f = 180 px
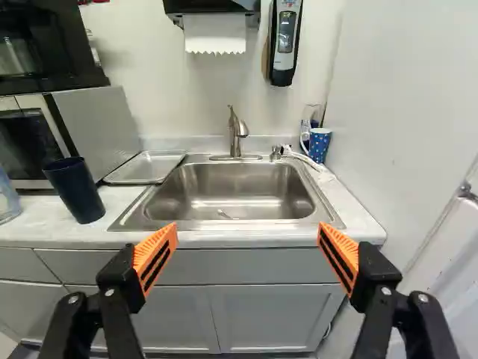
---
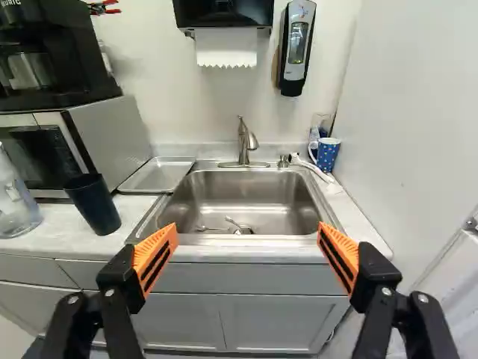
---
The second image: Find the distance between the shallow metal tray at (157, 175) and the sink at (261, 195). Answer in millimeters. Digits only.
477
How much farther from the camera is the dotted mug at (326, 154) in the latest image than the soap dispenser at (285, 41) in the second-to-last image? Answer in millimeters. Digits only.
113
